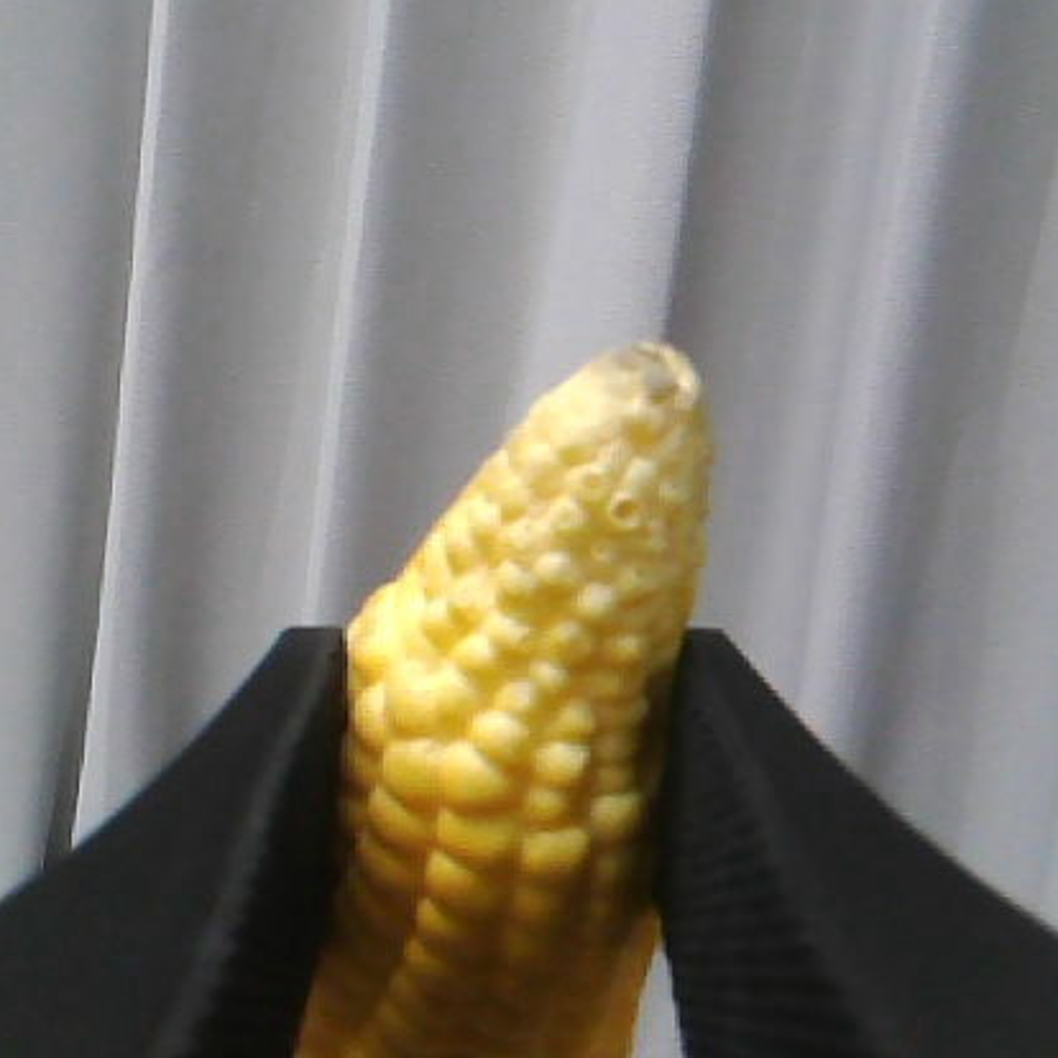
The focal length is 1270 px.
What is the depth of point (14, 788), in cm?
79.3
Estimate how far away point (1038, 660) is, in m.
0.58
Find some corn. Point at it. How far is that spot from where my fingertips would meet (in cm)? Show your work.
Where the fingertips would meet: pixel (509, 728), depth ≈ 12.0 cm
Corn: pixel (512, 663), depth ≈ 9.4 cm
Forward = object depth - fingertip depth = 9.4 - 12.0 = -2.6 cm
Right of the fingertips ≈ 0.0 cm
Down from the fingertips ≈ -1.1 cm
Straight-line distance = √(forward² + right² + down²) = √((-2.6)² + 0.0² + (-1.1)²) = 2.8 cm
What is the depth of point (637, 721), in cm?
9.7
